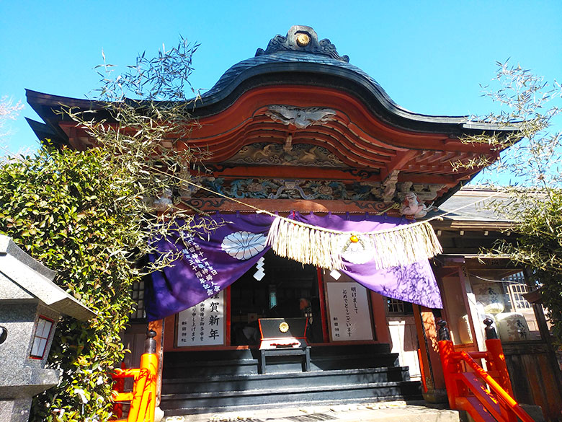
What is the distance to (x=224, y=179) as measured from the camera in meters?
6.05

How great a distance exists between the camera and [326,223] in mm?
5871

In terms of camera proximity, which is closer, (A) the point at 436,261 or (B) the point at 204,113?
(B) the point at 204,113

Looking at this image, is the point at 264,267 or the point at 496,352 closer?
the point at 496,352

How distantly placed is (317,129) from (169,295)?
3.34 metres

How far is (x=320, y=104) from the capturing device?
216 inches

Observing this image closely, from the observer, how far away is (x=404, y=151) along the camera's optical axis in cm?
573

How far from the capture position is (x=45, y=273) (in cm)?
257

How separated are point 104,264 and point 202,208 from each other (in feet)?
8.84

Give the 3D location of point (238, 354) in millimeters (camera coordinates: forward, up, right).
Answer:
(6641, -2590, -762)

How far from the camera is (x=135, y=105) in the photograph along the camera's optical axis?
14.9 feet

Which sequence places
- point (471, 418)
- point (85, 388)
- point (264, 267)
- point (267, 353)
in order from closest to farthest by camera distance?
1. point (85, 388)
2. point (471, 418)
3. point (267, 353)
4. point (264, 267)

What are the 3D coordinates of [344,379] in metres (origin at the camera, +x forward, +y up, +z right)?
(5.83, -2.67, 1.00)

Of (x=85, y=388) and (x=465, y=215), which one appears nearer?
(x=85, y=388)

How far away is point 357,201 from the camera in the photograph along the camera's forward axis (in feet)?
20.5

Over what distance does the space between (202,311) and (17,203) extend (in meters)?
4.72

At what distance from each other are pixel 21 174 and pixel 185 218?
102 inches

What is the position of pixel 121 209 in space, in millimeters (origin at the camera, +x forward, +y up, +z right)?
(3420, 13, -1485)

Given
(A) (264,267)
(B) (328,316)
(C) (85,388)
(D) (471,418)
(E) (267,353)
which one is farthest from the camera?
(A) (264,267)

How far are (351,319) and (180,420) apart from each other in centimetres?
387

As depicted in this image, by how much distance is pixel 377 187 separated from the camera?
639 centimetres

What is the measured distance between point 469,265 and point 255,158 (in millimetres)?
4453

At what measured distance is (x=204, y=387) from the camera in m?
5.47
